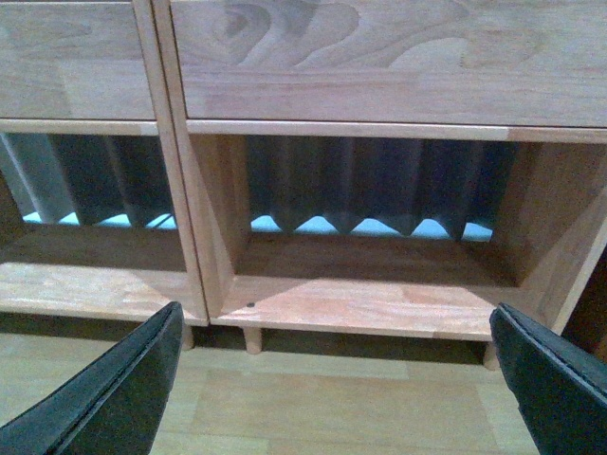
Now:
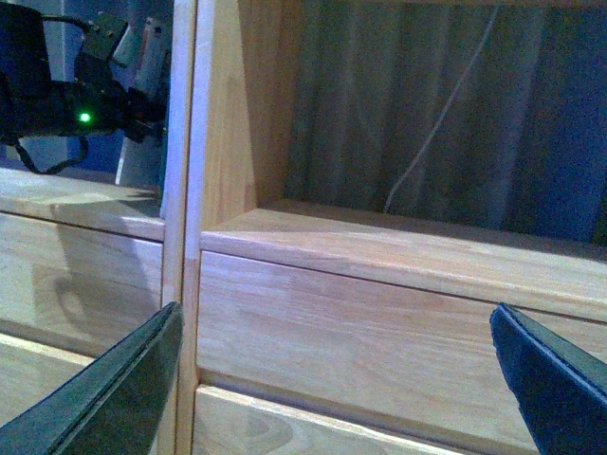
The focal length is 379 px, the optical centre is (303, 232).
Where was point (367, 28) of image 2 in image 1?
out of view
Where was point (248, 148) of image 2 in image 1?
out of view
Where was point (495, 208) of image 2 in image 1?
out of view
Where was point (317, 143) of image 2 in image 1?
out of view
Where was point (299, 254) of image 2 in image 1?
out of view
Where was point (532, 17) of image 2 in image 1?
out of view
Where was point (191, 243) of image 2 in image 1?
out of view
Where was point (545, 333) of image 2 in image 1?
on the gripper
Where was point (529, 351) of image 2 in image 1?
on the gripper
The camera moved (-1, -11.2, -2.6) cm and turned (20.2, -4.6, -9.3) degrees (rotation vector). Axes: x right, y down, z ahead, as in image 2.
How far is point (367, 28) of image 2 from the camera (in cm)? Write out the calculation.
In image 1: out of view, so can't triangulate
Depth ≈ 67.3 cm
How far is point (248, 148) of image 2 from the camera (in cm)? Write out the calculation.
In image 1: out of view, so can't triangulate
Depth ≈ 46.8 cm
